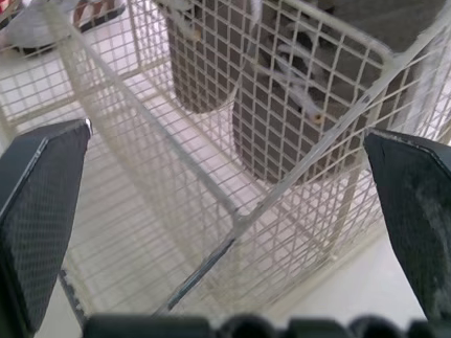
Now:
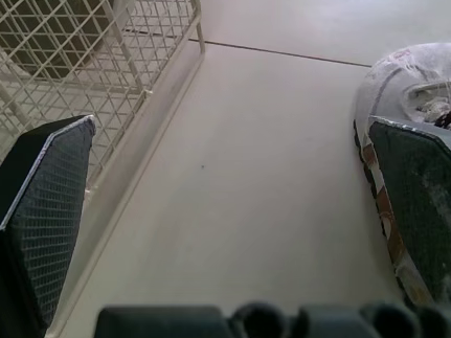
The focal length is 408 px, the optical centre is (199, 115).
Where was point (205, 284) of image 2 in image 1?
out of view
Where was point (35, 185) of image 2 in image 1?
on the gripper
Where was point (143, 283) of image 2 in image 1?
out of view
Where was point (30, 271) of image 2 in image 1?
on the gripper
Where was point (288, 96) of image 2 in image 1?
out of view
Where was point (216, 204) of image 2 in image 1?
out of view
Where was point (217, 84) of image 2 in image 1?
hidden
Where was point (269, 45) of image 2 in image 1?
out of view
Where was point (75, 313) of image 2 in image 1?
out of view
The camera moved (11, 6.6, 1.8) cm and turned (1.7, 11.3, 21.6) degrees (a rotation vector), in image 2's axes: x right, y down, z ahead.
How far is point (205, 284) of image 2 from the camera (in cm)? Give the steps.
Same point in image 1: out of view, so can't triangulate
Estimated depth ≈ 19.2 cm
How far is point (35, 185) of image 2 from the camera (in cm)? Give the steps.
Same point in image 1: it moves with the camera, so can't triangulate
Estimated depth ≈ 6.7 cm
